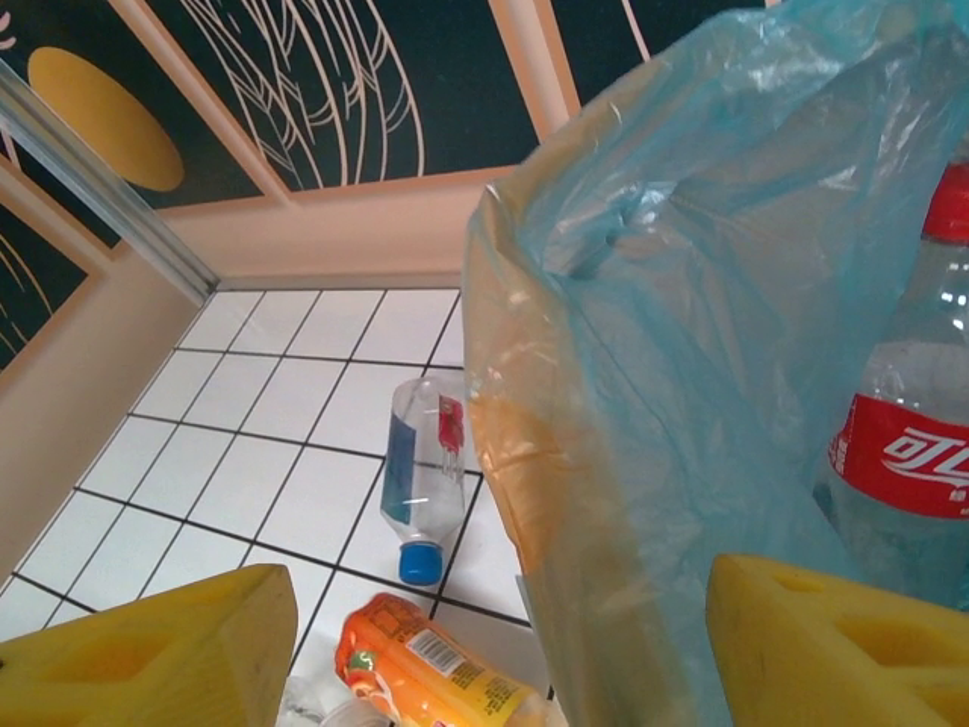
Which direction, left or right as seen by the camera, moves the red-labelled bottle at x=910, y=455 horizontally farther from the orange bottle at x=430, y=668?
Right.
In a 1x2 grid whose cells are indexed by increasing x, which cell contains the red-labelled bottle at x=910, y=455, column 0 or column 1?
Column 1.
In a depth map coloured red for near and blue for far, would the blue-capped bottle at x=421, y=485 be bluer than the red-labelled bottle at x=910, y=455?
Yes.
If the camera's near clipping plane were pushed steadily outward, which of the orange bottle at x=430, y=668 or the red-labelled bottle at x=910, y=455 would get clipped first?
The red-labelled bottle.
